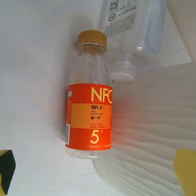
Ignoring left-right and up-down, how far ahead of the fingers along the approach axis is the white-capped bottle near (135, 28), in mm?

162 millimetres

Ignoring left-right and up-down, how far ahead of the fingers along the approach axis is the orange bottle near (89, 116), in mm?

82 millimetres

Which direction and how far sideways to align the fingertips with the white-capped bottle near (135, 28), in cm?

Right: 5.7 centimetres

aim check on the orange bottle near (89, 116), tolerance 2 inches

Yes

